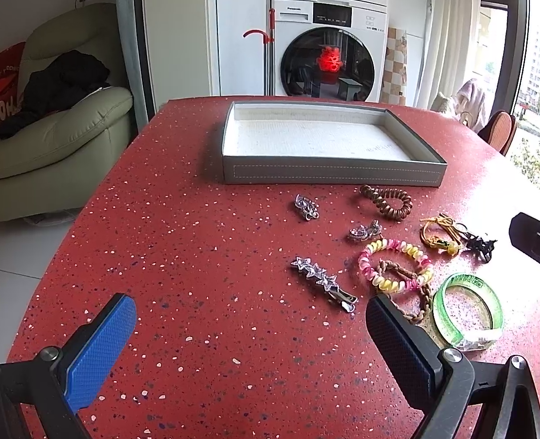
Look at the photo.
- Need depth of the pale green sofa @ (42,152) from the camera. Tell me briefly.
- It's roughly 0.738 m from the lens.
- Depth check: is the red speckled table @ (201,249) in front of the spot at (300,379) from the camera's point of view? Reply YES or NO.
- NO.
- The red speckled table @ (201,249) is how far from the spot at (230,274)? Tell me briefly.
- Approximately 0.037 m.
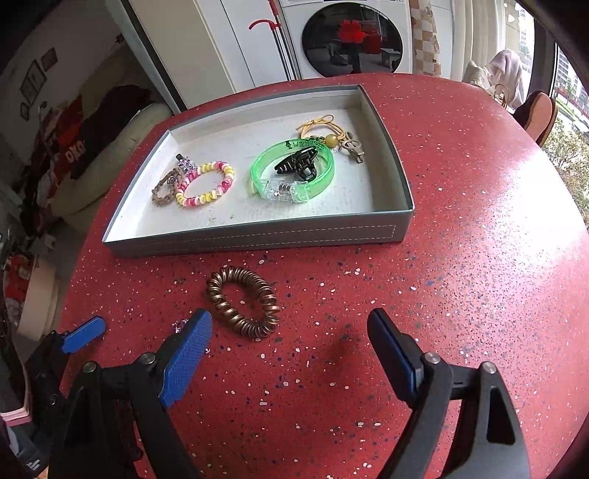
- Need depth of the grey tray @ (258,240) from the camera. Tell me briefly.
- It's roughly 0.158 m from the lens.
- Depth check: is the spot at (469,188) in front of the spot at (150,155) from the camera's point of view? Reply YES or NO.
- YES.
- The grey tray @ (258,240) is how far from the spot at (295,175)? Tell me briefly.
- Approximately 0.079 m.
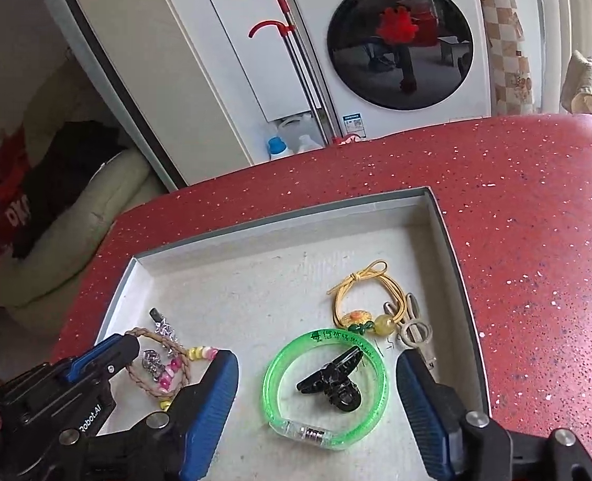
- Need depth of the spot at (142,372) from the camera. Tell me briefly.
- It's roughly 0.239 m from the lens.
- Depth check: is the tray @ (289,284) in front of the spot at (65,119) from the camera's point of view? Reply YES or NO.
- YES.
- The spot at (83,255) is how far from the tray @ (289,284)? Tell me briefly.
- Approximately 0.876 m.
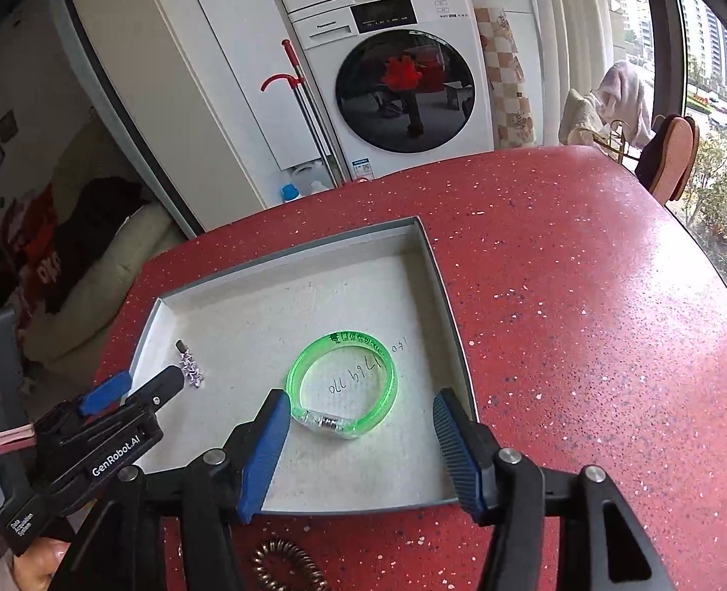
- Need depth of the red desk @ (595,327) from the camera. Tell me briefly.
- It's roughly 0.179 m from the lens.
- Depth check: is the spot at (312,62) in front of the spot at (488,146) from the camera's point of view? Reply YES or NO.
- YES.
- The red desk @ (595,327) is how far from the spot at (246,142)? Tell me briefly.
- Approximately 1.087 m.
